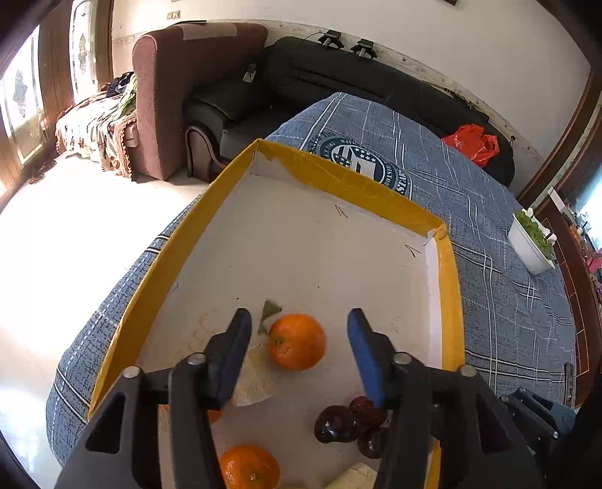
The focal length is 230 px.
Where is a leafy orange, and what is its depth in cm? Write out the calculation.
Pixel: (297, 341)
Edges: (266, 342), (326, 342)
Size in pixels = 326 - 266 = 60 px
Real size ≈ 3.6 cm
Depth = focal length · real size / size in pixels = 230 · 3.6 / 60 = 13.8 cm
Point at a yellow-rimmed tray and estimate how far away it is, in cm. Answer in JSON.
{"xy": [447, 285], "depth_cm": 19.1}
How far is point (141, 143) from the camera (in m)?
0.983
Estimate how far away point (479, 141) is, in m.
0.754
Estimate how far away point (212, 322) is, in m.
0.147
